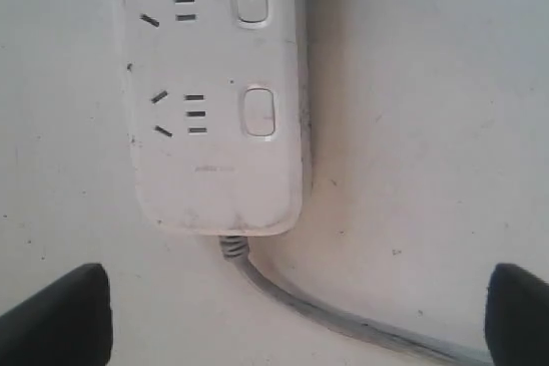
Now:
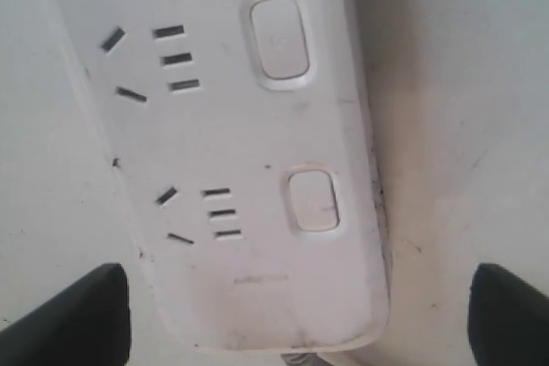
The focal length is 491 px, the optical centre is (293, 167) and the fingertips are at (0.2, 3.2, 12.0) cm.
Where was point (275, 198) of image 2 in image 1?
[233, 107]
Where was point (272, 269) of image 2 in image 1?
[225, 161]
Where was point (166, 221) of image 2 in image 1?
[156, 115]
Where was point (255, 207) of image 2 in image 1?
[219, 111]
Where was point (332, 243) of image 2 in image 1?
[268, 145]
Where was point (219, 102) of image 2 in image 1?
[207, 32]
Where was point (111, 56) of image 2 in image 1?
out of view
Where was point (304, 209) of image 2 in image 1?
[252, 117]
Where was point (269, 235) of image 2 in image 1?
[226, 134]
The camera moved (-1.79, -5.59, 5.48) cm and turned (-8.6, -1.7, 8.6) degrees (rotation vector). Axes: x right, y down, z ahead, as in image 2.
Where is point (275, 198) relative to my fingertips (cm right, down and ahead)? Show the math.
Same point in image 1: (233, 107)
Lens distortion: small
Corrected for the turn = (233, 107) rotated by (8.6, 1.7, -8.6) degrees = (232, 40)
Parallax in y = 40 - 198 = -158 px
Pixels from centre = 40 - 167 = -127 px
Depth = (focal length · move down - pixels from centre · move ahead) / parallax = (491 · (-5.59) - (-127) · 5.48) / (-158) = (-2744.69 - (-695.96)) / (-158) = -2048.73 / (-158) = 13.0 cm
Right of the camera = (x - centre x) · depth / focal length = (275 - 293) · 13.0 / 491 = -0.5 cm
Down from the camera = (y - centre y) · depth / focal length = (198 - 167) · 13.0 / 491 = 0.8 cm
Offset = (right, down, depth) - fingertips = (-0.5, 0.8, 13.0) - (0.2, 3.2, 12.0) = (-0.7, -2.4, 1.0) cm
If I closed now, would that point be between the fingertips? no
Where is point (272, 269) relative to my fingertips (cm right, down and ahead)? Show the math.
Same point in image 1: (225, 161)
Lens distortion: small
Corrected for the turn = (225, 161) rotated by (8.6, 1.7, -8.6) degrees = (233, 96)
Parallax in y = 96 - 269 = -173 px
Pixels from centre = 96 - 167 = -71 px
Depth = (focal length · move down - pixels from centre · move ahead) / parallax = (491 · (-5.59) - (-71) · 5.48) / (-173) = (-2744.69 - (-389.08)) / (-173) = -2355.61 / (-173) = 13.6 cm
Right of the camera = (x - centre x) · depth / focal length = (272 - 293) · 13.6 / 491 = -0.6 cm
Down from the camera = (y - centre y) · depth / focal length = (269 - 167) · 13.6 / 491 = 2.8 cm
Offset = (right, down, depth) - fingertips = (-0.6, 2.8, 13.6) - (0.2, 3.2, 12.0) = (-0.8, -0.4, 1.6) cm
If I closed now, would that point be between the fingertips? no
